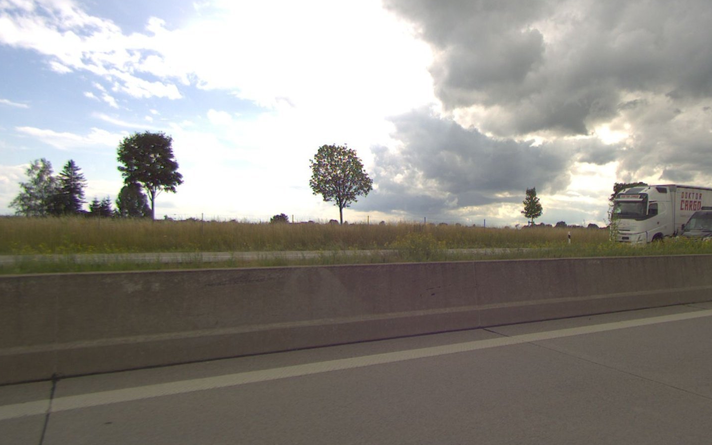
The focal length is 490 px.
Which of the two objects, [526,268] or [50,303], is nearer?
[50,303]

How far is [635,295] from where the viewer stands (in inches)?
338

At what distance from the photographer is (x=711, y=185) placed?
31.0m

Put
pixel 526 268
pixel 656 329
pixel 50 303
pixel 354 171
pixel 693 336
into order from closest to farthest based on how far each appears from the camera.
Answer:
pixel 50 303 → pixel 693 336 → pixel 656 329 → pixel 526 268 → pixel 354 171

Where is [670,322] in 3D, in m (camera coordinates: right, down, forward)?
(4.72, 1.44, 7.10)

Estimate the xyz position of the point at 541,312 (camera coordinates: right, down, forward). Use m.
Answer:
(2.88, 1.34, 7.47)

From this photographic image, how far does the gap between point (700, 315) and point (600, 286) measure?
1.50 meters

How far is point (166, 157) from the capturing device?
34294 mm

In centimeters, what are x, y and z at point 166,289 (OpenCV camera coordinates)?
(-192, 65, 519)

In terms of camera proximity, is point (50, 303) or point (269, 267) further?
point (269, 267)

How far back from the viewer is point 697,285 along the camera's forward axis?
9.55 m

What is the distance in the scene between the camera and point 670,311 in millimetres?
7871

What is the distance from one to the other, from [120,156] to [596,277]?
3279cm

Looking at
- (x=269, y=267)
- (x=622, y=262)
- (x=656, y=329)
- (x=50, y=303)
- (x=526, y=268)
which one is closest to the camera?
(x=50, y=303)

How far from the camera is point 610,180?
192ft

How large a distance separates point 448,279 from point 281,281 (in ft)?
7.81

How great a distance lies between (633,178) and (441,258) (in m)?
60.8

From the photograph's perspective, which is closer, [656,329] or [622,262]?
[656,329]

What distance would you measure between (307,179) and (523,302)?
112 feet

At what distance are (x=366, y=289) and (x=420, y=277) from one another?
83cm

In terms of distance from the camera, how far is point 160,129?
3462 cm

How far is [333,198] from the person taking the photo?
42041 millimetres

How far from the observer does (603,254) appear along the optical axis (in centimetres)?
841
